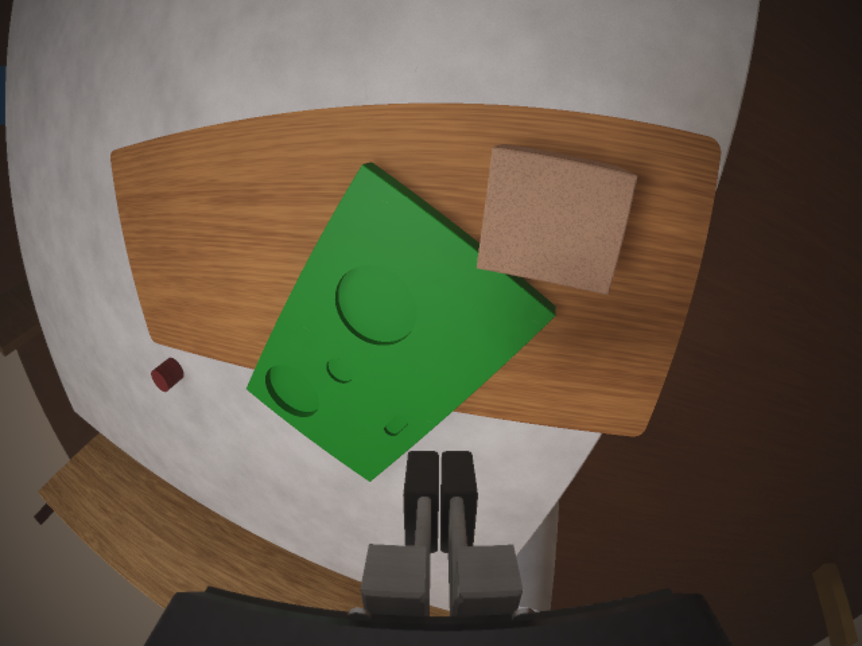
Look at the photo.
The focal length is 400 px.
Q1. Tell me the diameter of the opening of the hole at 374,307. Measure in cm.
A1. About 5 cm

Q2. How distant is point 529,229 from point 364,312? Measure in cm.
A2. About 13 cm

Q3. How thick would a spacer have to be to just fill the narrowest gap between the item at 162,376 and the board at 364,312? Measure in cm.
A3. About 10 cm

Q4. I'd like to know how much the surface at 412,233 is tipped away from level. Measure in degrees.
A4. About 0°

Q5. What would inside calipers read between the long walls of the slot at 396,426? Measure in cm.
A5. About 1 cm

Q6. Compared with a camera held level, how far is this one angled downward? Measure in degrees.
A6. About 58°

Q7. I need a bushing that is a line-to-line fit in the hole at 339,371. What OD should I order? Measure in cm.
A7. About 2 cm

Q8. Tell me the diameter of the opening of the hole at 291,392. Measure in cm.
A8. About 5 cm

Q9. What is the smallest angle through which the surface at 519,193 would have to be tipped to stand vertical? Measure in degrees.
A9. About 90°

